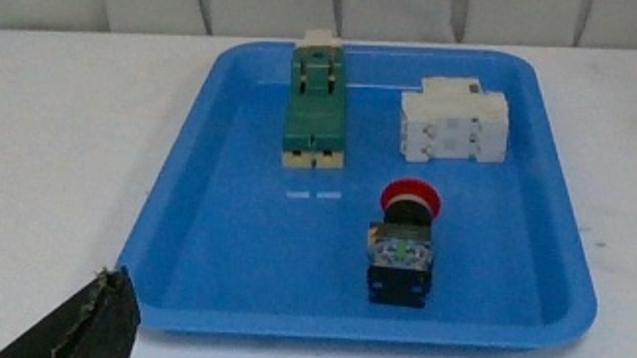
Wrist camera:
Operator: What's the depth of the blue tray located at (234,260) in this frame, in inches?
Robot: 19.1
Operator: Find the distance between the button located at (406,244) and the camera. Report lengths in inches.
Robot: 17.9
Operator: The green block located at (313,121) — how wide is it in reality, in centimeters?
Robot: 4.3
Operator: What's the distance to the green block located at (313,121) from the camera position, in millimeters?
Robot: 572
